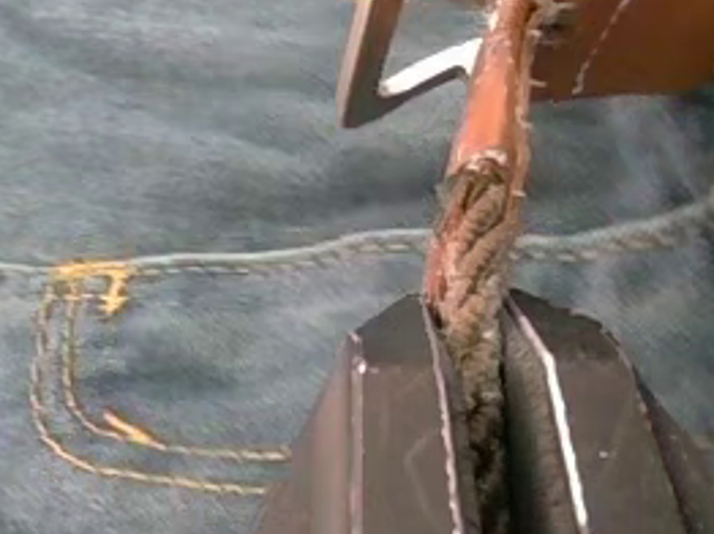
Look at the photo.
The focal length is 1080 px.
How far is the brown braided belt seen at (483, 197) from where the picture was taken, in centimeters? 9 cm
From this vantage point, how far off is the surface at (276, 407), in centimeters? 16 cm
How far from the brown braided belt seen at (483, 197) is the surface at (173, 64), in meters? 0.13 m
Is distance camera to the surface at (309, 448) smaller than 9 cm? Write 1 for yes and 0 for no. 1
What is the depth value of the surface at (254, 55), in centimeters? 20 cm
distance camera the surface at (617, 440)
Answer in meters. 0.07 m
